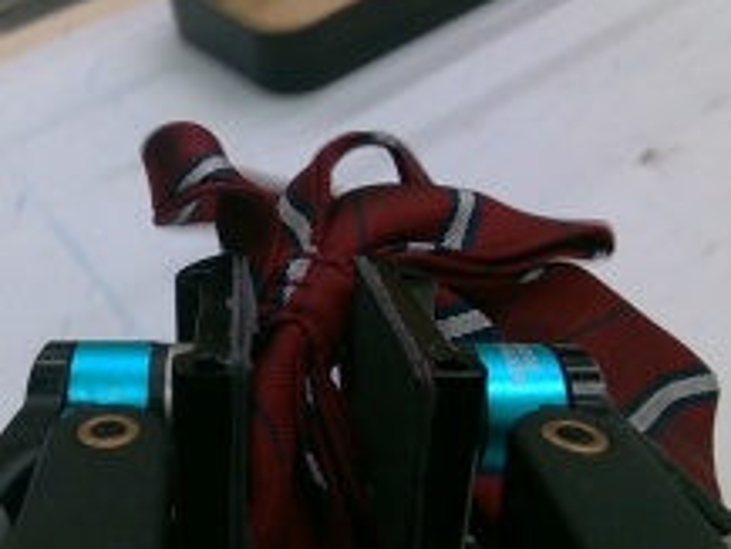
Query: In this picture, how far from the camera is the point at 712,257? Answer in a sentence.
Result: Looking through the camera, the point at 712,257 is about 22.9 centimeters away.
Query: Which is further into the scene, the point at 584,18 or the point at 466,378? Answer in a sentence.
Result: In terms of distance to the camera, between the point at 584,18 and the point at 466,378 the larger belongs to the point at 584,18.
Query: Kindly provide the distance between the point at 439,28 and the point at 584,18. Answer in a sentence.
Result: A string stretched from the point at 439,28 to the point at 584,18 would measure 5.9 centimeters.
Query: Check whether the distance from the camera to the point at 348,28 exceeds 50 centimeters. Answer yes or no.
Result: no
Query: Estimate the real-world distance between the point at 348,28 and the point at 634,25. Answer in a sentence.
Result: The distance of the point at 348,28 from the point at 634,25 is about 11.9 centimeters.
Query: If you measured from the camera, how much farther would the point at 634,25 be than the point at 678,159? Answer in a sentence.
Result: Along the depth axis, the point at 634,25 lies beyond the point at 678,159 by 6.2 centimeters.
